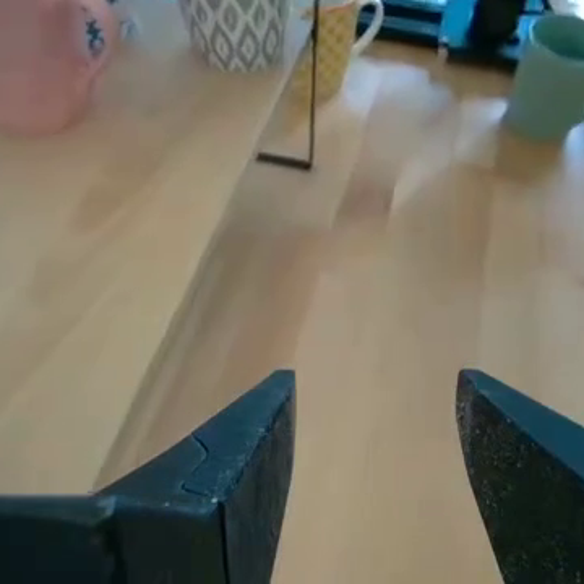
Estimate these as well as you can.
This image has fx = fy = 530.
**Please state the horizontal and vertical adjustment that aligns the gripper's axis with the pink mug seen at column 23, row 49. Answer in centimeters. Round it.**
Move the gripper 17 cm left and 8 cm up.

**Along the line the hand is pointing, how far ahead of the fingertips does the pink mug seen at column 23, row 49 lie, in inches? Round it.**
The pink mug seen at column 23, row 49 is 8 in ahead.

